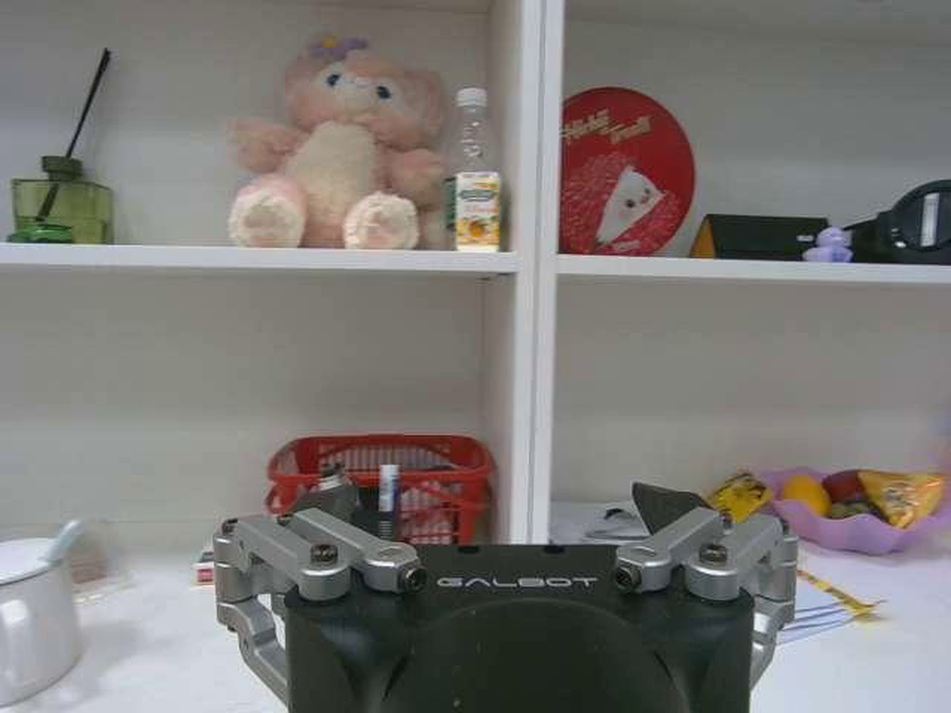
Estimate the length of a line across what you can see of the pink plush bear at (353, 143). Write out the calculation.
True span ≈ 21.8 cm
Edge pixels: (231, 142), (425, 144)
Apparent span = √((425 - 231)² + (144 - 142)²) = 194 px
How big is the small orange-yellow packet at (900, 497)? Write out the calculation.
True span ≈ 6.5 cm
Edge pixels: (899, 526), (902, 474)
Apparent span = √((902 - 899)² + (526 - 474)²) = 52 px
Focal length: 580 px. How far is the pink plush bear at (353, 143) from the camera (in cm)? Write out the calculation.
Depth = focal length · true span / apparent span = 580 · 21.8 / 194 = 65.2 cm
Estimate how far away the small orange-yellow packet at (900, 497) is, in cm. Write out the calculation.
Depth = focal length · true span / apparent span = 580 · 6.5 / 52 = 72.5 cm
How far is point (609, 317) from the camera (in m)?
0.805
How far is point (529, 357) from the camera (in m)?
0.558
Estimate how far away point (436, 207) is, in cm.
66.9
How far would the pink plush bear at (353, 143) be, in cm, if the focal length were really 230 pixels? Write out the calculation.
Depth = focal length · true span / apparent span = 230 · 21.8 / 194 = 25.8 cm
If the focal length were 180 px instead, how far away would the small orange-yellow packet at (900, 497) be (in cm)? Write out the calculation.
Depth = focal length · true span / apparent span = 180 · 6.5 / 52 = 22.5 cm
